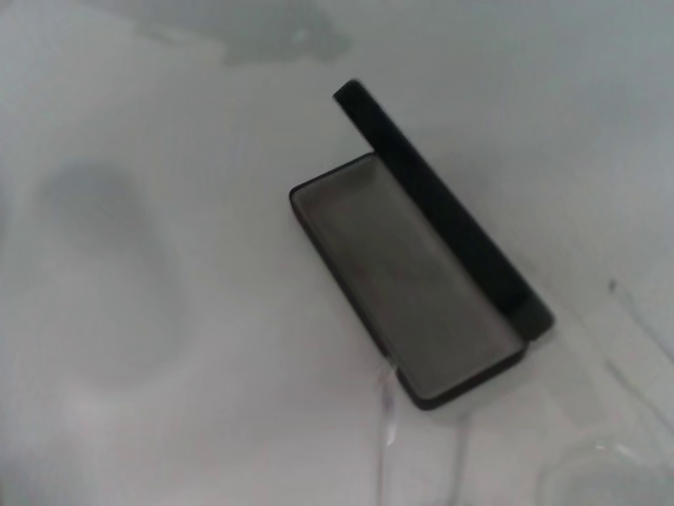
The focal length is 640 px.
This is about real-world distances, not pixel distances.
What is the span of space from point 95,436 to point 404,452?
0.160 m

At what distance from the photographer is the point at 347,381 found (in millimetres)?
337

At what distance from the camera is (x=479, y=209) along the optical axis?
389 millimetres

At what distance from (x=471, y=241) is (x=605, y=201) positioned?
14.5 cm

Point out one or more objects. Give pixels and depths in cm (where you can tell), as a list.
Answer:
- case [421, 278]: 35.5 cm
- glasses [606, 464]

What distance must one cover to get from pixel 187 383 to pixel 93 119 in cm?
22.3

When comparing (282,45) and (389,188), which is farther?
(282,45)

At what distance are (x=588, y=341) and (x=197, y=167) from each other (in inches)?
10.42

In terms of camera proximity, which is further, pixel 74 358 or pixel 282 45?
pixel 282 45

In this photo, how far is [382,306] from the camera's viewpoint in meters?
0.348

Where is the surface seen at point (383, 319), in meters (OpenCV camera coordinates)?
(0.021, 0.035, 0.344)

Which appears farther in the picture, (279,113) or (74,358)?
(279,113)

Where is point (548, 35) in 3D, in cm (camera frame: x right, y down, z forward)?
(14.6, -15.8, 46.3)

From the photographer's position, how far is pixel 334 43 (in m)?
0.480

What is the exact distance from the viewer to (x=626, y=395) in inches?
12.64

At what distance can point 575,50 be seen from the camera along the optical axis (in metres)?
0.453

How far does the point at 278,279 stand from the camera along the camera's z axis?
37.4cm

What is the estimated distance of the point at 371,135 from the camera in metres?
0.327
